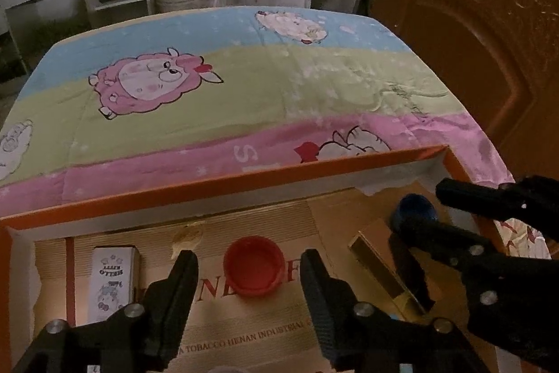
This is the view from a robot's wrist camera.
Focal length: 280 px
to get centred horizontally in the frame, the small white carton seen at (x=114, y=283) needs to go right.
Horizontally in the image, the orange-rimmed box seen at (x=209, y=186) is, relative to the small white carton seen at (x=114, y=283), to the right.
Sliding the small white carton seen at (x=114, y=283) over to the orange-rimmed box seen at (x=209, y=186) would move it in the image in this vertical direction: up.
The horizontal direction the gold carton seen at (x=385, y=267) must move in the image to reach the red cap seen at (x=253, y=266) is left.
Vertical direction in the photo, the red cap seen at (x=253, y=266) to the orange-rimmed box seen at (x=209, y=186): up.
